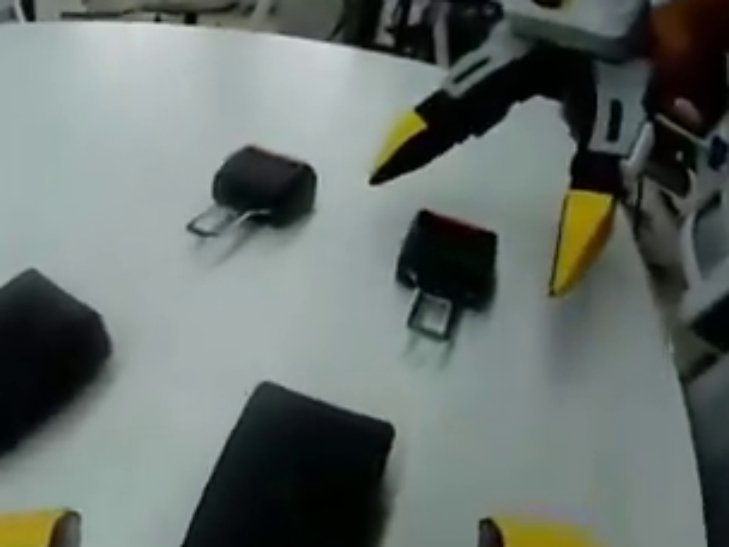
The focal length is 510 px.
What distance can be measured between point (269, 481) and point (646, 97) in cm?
24.1

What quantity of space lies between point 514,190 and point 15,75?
524mm

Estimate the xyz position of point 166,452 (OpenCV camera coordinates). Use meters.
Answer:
(-0.070, 0.065, 0.165)

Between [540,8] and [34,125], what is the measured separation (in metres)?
0.382

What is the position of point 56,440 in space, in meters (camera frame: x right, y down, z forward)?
(-0.112, 0.063, 0.156)

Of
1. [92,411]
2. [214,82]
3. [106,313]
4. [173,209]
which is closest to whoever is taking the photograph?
[92,411]

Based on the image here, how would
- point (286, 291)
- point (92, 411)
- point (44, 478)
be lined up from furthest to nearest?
1. point (286, 291)
2. point (92, 411)
3. point (44, 478)

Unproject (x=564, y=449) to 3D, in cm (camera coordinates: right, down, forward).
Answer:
(8.9, 7.4, 19.9)

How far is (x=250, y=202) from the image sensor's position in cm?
27.2

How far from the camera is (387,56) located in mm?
607

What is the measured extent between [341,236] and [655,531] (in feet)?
0.735

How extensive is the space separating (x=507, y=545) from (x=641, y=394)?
176mm

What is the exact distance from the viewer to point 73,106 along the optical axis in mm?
379

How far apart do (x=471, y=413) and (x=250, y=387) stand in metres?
0.093

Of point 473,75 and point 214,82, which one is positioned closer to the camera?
point 473,75

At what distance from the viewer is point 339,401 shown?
0.653 ft

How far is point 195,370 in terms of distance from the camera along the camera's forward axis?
0.645 feet

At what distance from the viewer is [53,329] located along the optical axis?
0.160 m

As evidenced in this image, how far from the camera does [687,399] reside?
0.240 m

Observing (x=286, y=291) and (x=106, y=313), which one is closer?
(x=106, y=313)

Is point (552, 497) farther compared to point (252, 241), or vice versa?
point (252, 241)

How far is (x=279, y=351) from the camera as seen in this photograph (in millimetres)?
213

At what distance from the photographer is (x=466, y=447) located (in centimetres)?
19.3
